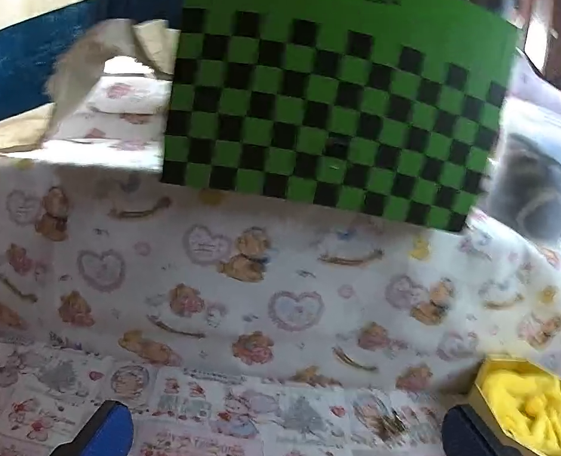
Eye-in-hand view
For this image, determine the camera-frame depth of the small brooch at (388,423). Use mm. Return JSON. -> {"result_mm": 222}
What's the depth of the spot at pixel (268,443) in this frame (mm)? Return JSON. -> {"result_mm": 192}
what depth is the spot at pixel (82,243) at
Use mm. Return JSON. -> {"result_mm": 210}
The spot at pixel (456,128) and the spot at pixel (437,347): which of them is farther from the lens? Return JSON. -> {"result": "spot at pixel (437,347)"}
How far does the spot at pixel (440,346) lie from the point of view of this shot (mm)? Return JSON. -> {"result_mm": 246}
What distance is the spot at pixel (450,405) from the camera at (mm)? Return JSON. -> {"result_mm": 245}
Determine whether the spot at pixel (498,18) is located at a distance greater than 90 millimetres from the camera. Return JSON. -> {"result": true}
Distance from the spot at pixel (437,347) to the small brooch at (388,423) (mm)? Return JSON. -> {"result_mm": 69}
